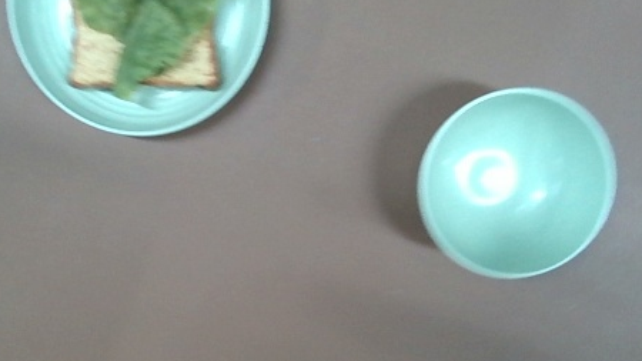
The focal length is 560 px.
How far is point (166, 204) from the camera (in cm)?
45.9
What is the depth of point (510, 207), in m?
0.430
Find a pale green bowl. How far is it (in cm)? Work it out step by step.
Pixel: (518, 167)
Edge pixels: (418, 183), (615, 183)
Size in pixels = 615 - 418 = 197 px
Actual size ≈ 13.9 cm
Distance from the camera = focal length · actual size / size in pixels = 560 · 13.9 / 197 = 39.5 cm
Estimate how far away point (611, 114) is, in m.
0.431
